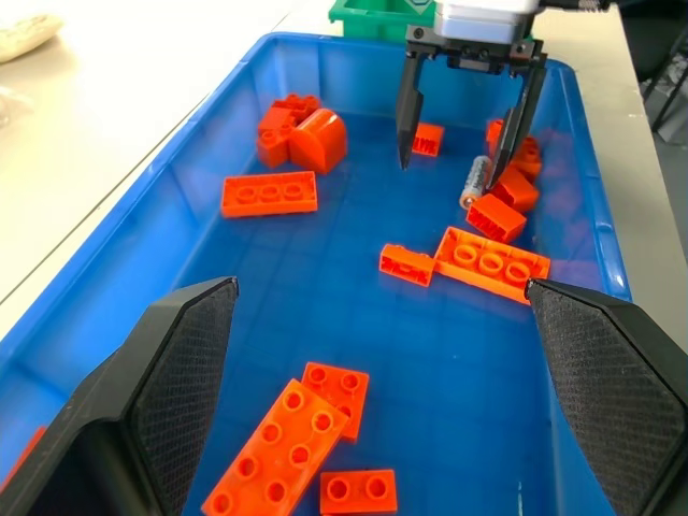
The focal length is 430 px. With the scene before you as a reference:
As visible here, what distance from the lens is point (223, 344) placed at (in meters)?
0.090

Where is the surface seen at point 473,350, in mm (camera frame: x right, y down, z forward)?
(64, 46, 211)

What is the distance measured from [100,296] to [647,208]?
1.028 feet

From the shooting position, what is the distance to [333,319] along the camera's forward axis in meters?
0.225

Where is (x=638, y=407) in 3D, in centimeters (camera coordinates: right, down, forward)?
(4.4, 2.2, 6.3)

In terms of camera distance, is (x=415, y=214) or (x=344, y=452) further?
(x=415, y=214)

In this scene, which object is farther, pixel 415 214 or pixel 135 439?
pixel 415 214

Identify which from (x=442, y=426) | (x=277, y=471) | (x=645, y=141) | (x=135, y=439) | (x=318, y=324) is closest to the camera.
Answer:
(x=135, y=439)

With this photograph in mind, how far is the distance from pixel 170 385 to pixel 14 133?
16.14 inches

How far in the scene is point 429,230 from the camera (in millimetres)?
263

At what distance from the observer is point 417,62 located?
250 mm

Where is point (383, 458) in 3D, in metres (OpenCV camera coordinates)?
(0.017, 0.085, 0.181)

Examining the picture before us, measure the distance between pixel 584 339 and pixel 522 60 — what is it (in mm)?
205

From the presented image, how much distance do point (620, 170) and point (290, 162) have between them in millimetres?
229

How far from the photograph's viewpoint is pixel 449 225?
266 mm

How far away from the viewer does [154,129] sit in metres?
0.352

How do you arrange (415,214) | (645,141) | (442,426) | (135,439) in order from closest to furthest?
(135,439) → (442,426) → (415,214) → (645,141)

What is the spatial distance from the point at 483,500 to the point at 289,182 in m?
0.207

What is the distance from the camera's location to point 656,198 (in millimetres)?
271

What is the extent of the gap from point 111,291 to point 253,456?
0.323ft

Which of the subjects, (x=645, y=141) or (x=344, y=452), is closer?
(x=344, y=452)

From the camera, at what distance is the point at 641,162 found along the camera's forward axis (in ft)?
0.970

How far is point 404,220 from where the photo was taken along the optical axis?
0.882 feet
